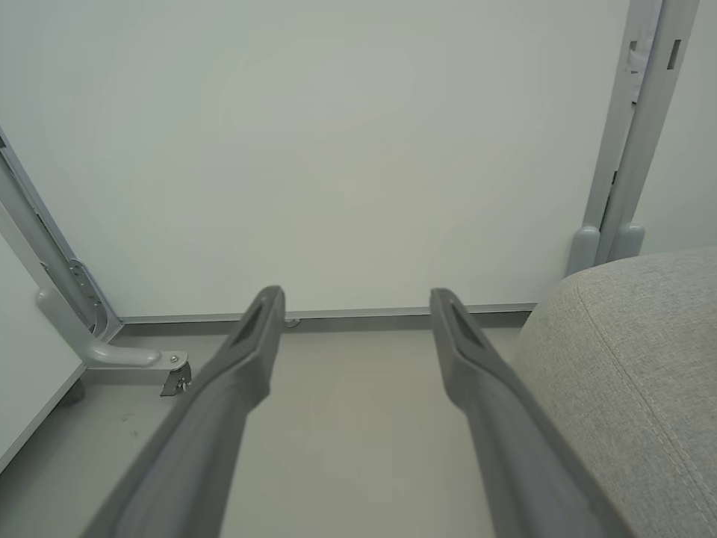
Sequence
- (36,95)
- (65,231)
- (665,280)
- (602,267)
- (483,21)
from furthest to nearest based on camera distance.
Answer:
(65,231)
(36,95)
(483,21)
(602,267)
(665,280)

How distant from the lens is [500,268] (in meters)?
0.655

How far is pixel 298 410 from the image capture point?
0.645 metres

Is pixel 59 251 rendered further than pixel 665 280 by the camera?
Yes

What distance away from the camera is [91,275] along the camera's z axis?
736mm

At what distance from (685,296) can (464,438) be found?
0.382 meters

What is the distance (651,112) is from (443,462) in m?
0.572

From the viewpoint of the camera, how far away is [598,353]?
0.292m

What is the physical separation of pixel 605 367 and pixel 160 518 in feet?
1.041

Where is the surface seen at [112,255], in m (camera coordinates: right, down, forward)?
(-0.489, -0.026, 0.705)

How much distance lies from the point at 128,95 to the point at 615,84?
2.254 ft

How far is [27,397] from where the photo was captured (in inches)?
22.47

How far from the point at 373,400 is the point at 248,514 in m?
0.256

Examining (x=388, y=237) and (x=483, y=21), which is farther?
(x=388, y=237)

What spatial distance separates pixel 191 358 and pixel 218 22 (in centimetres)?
63.2

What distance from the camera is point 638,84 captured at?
1.593 feet

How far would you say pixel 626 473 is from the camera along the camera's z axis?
0.765 feet

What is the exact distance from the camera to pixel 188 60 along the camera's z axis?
1.632 ft

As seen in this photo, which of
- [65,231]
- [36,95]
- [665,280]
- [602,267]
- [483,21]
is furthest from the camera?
[65,231]

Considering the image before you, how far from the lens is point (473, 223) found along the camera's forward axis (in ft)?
2.004

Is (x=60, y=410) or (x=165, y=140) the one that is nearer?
(x=165, y=140)

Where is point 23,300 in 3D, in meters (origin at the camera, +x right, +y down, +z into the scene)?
(-0.557, 0.053, 0.573)

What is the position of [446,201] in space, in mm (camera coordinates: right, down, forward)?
(140, -108, 593)
